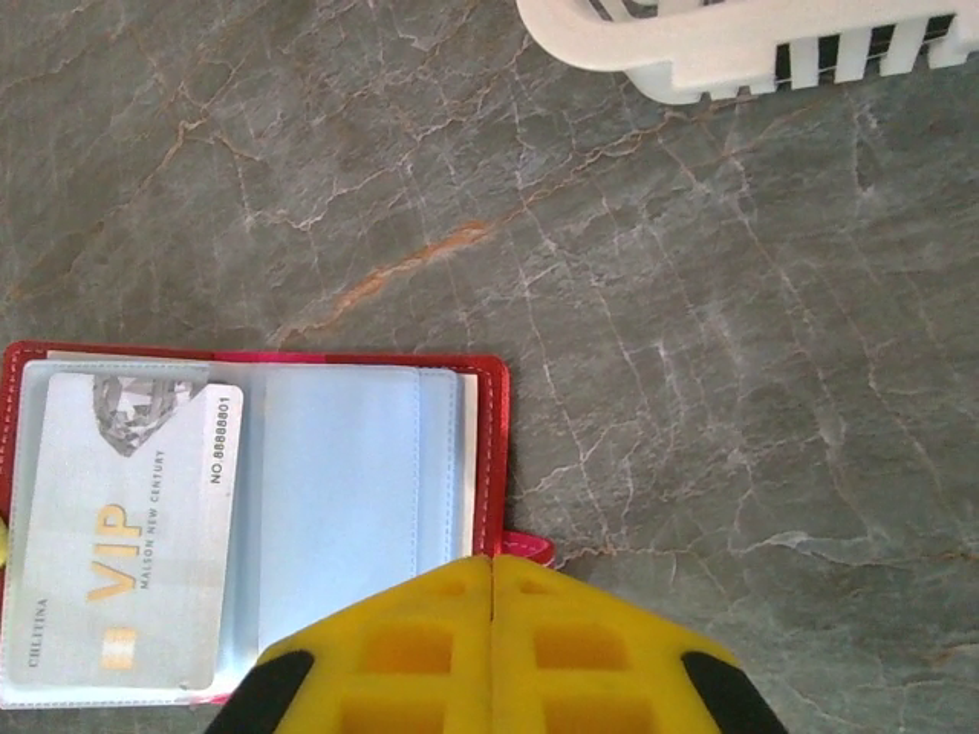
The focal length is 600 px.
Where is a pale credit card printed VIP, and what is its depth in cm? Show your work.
Position in the image: (117, 595)
Edges: (105, 685), (137, 378)
Apparent size = √((137 - 105)² + (685 - 378)²) = 309 px
True size ≈ 8.4 cm
Distance from the camera = focal length × true size / apparent size = 600 × 8.4 / 309 = 16.3 cm
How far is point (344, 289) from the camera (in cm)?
17.1
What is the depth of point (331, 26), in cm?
18.1
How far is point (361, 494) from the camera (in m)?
0.151
